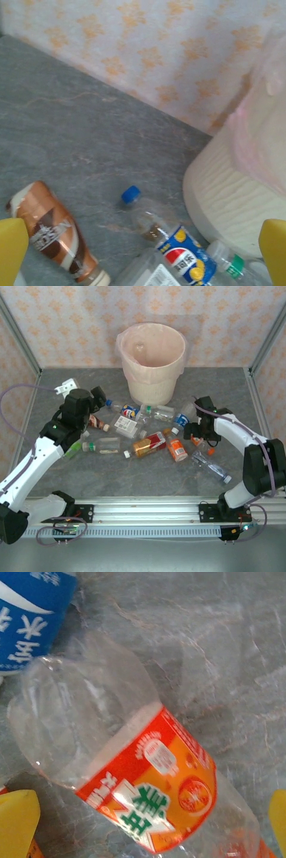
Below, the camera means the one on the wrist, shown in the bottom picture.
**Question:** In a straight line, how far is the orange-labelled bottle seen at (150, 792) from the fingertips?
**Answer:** Close to 0.9 centimetres.

